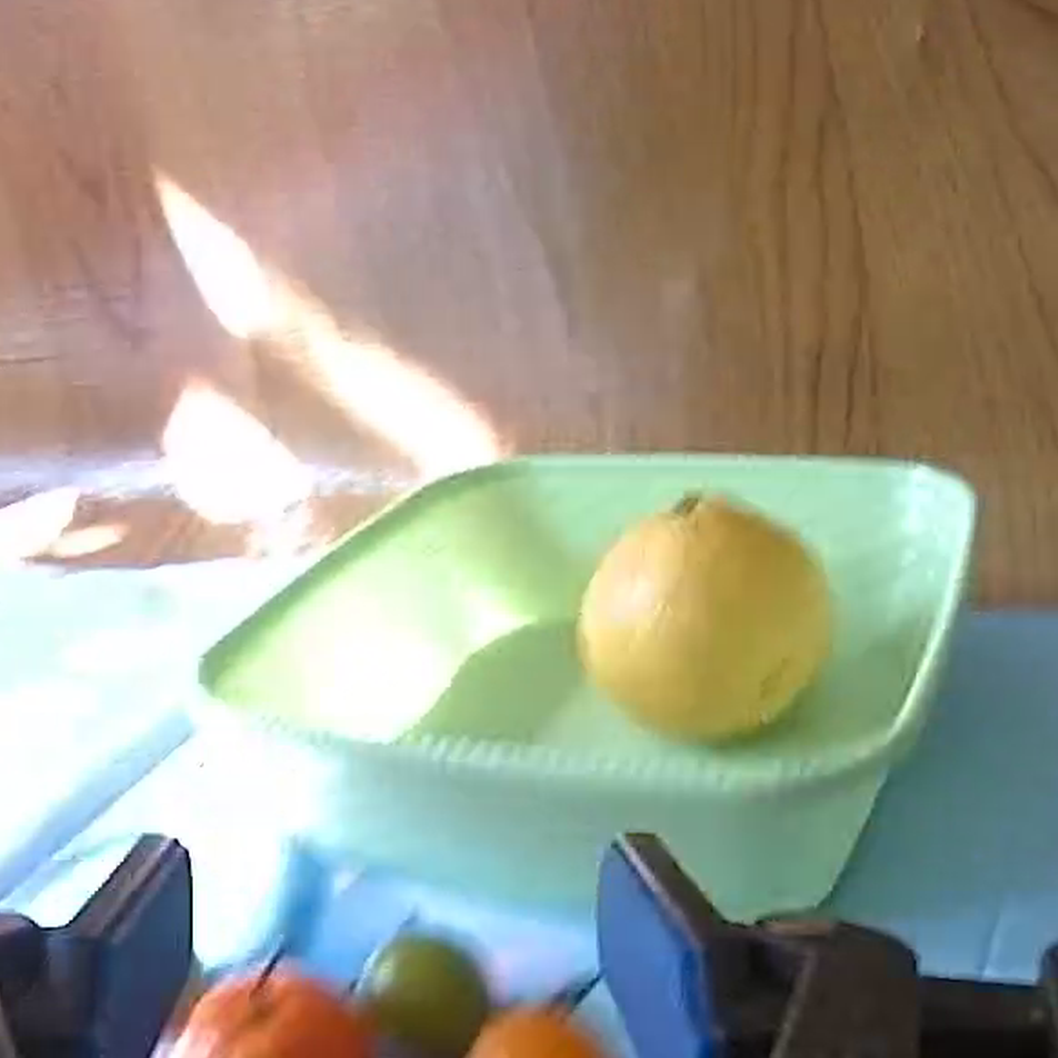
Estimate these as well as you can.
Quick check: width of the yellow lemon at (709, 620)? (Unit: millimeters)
That'd be about 62 mm.
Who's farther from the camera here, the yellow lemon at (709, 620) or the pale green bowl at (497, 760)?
the yellow lemon
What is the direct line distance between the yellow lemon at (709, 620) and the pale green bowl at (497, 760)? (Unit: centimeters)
Best guess: 8.4 cm.
